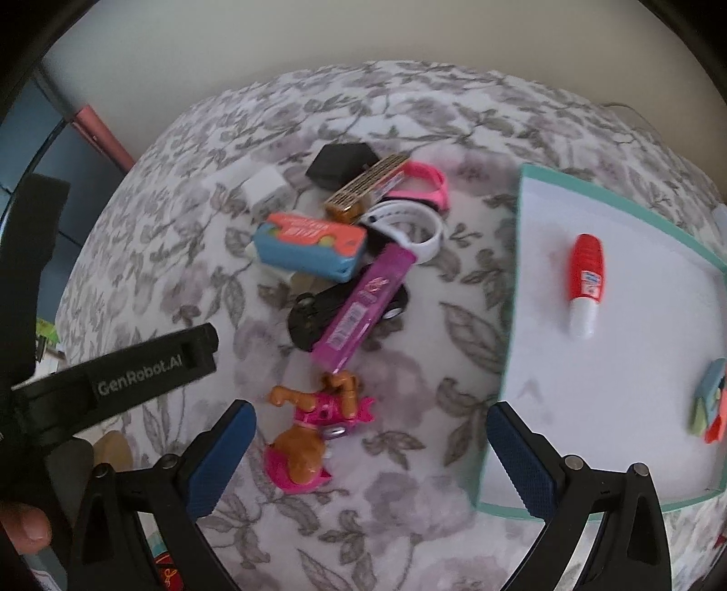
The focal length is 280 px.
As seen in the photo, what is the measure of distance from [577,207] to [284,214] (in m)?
0.23

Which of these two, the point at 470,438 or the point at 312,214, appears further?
the point at 312,214

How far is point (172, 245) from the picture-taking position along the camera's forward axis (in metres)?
0.26

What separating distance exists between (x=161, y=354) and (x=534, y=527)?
0.22m

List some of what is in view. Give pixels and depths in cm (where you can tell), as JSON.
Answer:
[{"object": "teal tray", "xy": [514, 328]}, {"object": "pink toy dog", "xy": [314, 432], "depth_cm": 14.2}]

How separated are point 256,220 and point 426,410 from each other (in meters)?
0.22

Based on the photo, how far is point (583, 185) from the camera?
0.15 metres

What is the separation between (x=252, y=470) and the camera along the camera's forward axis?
163 millimetres

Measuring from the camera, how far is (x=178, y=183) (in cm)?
31.2

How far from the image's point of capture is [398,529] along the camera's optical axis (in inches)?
5.30

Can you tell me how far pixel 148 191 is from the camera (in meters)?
0.34

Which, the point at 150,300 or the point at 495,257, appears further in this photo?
the point at 150,300

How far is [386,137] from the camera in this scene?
23.8 centimetres

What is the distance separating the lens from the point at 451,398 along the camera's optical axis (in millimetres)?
156

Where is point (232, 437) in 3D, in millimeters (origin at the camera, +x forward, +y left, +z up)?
(83, 47, -41)

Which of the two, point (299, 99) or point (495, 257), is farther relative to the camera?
point (299, 99)

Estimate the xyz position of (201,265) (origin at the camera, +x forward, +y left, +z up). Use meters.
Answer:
(0.233, 0.163, 0.054)

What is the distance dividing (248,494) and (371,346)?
13.9 cm
